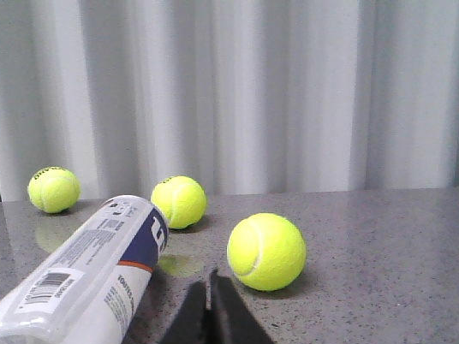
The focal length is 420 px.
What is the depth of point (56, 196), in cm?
58.2
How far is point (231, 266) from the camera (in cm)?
36.0
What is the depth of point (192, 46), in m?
0.643
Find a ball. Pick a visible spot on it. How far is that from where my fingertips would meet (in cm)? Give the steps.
Where the fingertips would meet: at (214, 311), depth ≈ 11.7 cm
Ball: at (266, 252), depth ≈ 33.4 cm
Forward = object depth - fingertip depth = 33.4 - 11.7 = 21.7 cm
Right of the fingertips ≈ 4.7 cm
Down from the fingertips ≈ 1.4 cm
Distance = √(forward² + right² + down²) = √(21.7² + 4.7² + 1.4²) = 22.2 cm
